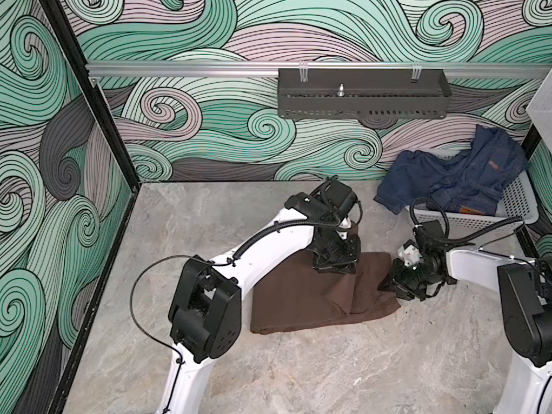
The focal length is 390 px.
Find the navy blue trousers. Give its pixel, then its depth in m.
(494, 156), 1.142 m
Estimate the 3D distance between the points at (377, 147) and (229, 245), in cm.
53.3
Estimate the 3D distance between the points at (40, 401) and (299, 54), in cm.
98.4
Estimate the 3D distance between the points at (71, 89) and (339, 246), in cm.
76.7
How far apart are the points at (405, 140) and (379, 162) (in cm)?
10.6
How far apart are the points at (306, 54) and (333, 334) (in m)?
0.69
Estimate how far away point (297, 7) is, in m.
0.90
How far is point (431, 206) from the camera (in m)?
1.17
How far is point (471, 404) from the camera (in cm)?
82.7
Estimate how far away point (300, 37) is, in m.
0.92
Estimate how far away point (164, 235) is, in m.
1.11
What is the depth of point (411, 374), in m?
0.87
